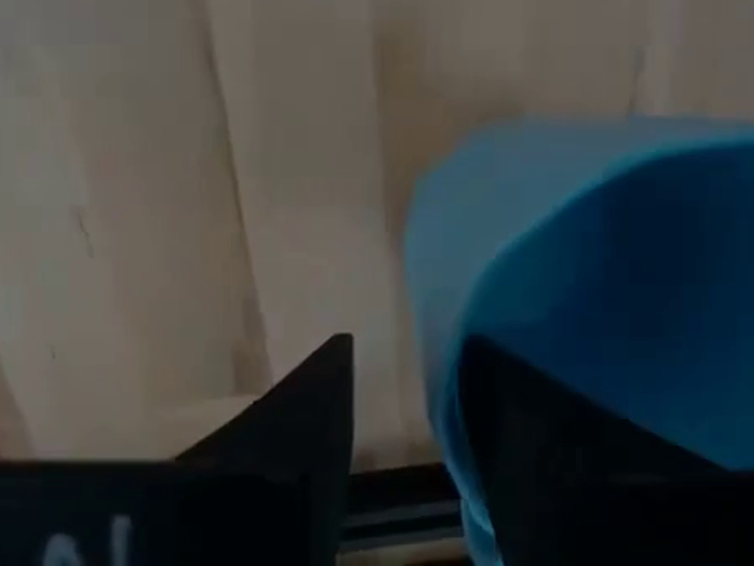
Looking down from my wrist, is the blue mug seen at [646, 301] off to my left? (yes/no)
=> No
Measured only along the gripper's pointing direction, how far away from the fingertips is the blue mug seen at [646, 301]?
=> Around 0.052 meters
